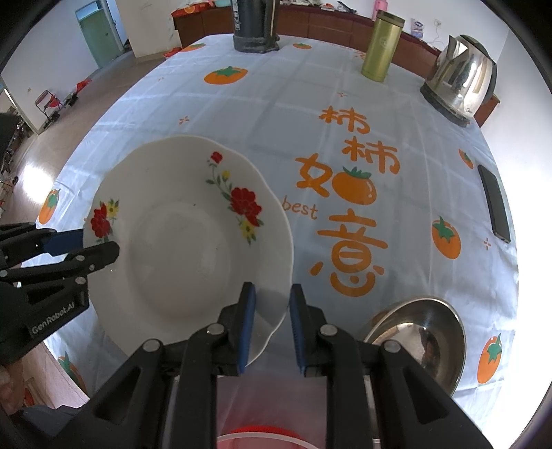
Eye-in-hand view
Question: From the camera, how far is the tablecloth @ 311,114 (centimetres)?
Answer: 27.6 centimetres

Question: distance from camera to the spot at 411,123 (centimetres)?
Answer: 28.2 centimetres

Question: Is the spot at 387,248 more in the foreground than the spot at 126,200?
Answer: no

